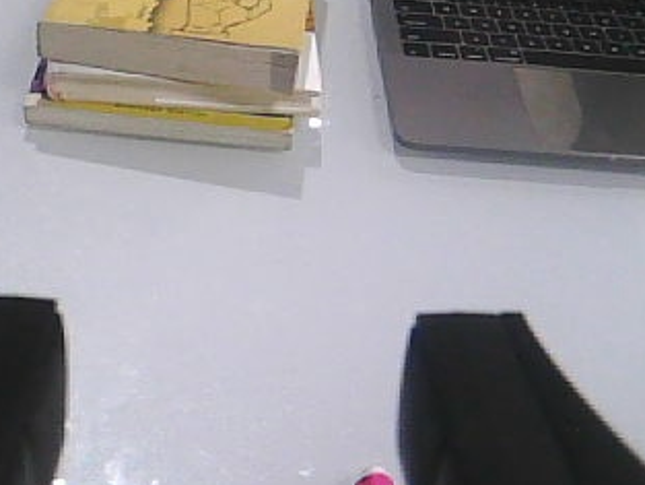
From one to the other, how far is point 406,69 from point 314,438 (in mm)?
283

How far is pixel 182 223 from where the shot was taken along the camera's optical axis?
1.718 feet

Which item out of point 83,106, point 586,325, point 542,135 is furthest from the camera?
point 542,135

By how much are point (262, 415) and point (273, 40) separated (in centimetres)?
20.4

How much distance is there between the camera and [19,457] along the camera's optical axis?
0.291 feet

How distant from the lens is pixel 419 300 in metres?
0.51

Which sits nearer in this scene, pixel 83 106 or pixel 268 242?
pixel 268 242

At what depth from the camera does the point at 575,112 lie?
0.63 m

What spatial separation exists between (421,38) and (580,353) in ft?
0.85

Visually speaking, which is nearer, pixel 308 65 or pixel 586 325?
pixel 586 325

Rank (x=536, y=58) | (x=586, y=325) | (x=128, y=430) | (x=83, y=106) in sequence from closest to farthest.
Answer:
1. (x=128, y=430)
2. (x=586, y=325)
3. (x=83, y=106)
4. (x=536, y=58)

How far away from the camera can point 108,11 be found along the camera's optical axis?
0.54 metres

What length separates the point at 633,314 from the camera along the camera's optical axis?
52.4cm

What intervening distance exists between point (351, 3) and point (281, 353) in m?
0.33

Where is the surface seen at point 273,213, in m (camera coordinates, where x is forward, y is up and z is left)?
(0.539, 0.015, 0.026)

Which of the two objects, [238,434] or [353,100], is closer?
[238,434]

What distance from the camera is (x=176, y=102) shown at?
56.1 cm

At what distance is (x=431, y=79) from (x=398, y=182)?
96 mm

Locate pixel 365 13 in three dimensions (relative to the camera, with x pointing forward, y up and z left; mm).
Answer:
(702, 160, -31)

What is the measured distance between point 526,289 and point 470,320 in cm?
42.3

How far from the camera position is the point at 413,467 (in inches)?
4.37

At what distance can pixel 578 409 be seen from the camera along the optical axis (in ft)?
0.32

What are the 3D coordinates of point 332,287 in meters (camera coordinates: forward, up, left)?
(0.506, -0.022, -0.005)
